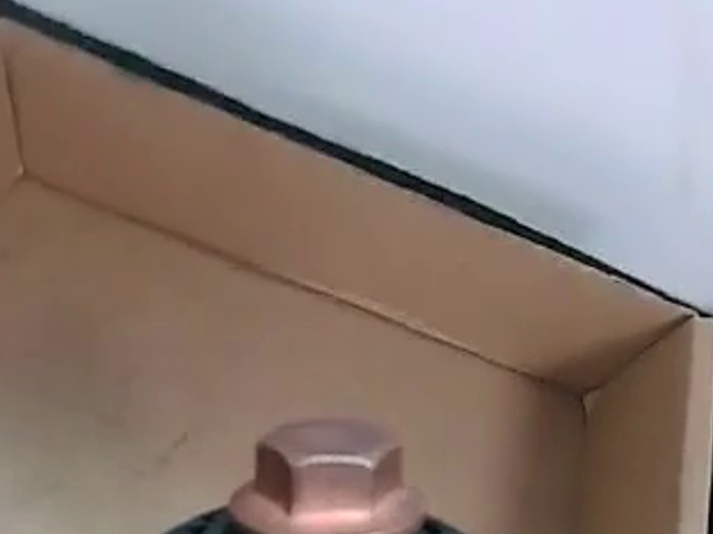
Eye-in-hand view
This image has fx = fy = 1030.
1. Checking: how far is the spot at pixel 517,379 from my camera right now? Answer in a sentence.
From the lens, the spot at pixel 517,379 is about 23.5cm away.
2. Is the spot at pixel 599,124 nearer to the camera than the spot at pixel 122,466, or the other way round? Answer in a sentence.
Looking at the spot at pixel 122,466 and the spot at pixel 599,124, the camera sits closer to the spot at pixel 122,466.
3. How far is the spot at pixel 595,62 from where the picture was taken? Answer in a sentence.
From the lens, the spot at pixel 595,62 is about 21.6cm away.
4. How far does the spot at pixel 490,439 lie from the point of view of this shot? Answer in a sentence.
Relative to the camera, the spot at pixel 490,439 sits at a depth of 22.1cm.
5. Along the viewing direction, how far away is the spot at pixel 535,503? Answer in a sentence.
The spot at pixel 535,503 has a depth from the camera of 21.5cm.
